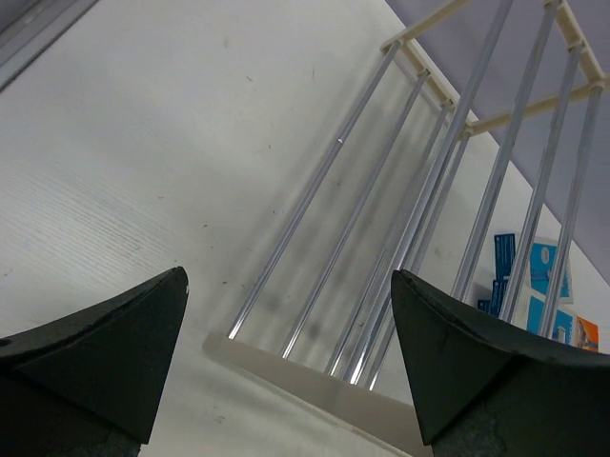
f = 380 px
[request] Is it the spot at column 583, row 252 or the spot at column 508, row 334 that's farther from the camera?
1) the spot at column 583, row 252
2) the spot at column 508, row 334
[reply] 1
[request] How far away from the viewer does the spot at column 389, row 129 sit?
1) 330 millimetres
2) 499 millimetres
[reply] 2
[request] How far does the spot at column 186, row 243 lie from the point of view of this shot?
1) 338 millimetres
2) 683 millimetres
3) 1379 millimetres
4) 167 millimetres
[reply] 1
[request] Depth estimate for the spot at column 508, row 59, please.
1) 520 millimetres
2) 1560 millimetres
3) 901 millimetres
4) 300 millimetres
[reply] 1
